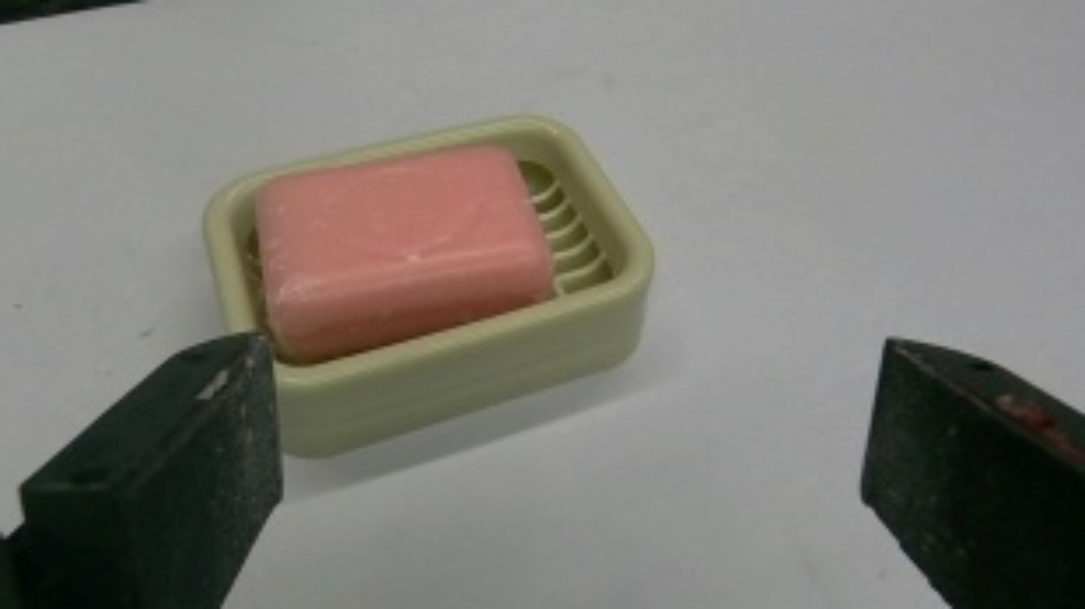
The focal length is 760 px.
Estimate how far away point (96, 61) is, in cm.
31.5
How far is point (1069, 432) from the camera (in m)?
0.07
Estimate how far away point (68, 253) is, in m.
0.25
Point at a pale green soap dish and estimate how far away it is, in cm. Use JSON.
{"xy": [358, 397], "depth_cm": 19.8}
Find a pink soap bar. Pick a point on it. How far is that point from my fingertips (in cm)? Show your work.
Where the fingertips would meet: pixel (562, 383), depth ~ 11.4 cm
Pink soap bar: pixel (400, 236), depth ~ 20.4 cm
Forward = object depth - fingertip depth = 20.4 - 11.4 = 9.0 cm
Right of the fingertips ~ -3.6 cm
Down from the fingertips ~ -3.3 cm
Straight-line distance = sqrt(forward**2 + right**2 + down**2) = sqrt(9.0**2 + (-3.6)**2 + (-3.3)**2) = 10.2 cm
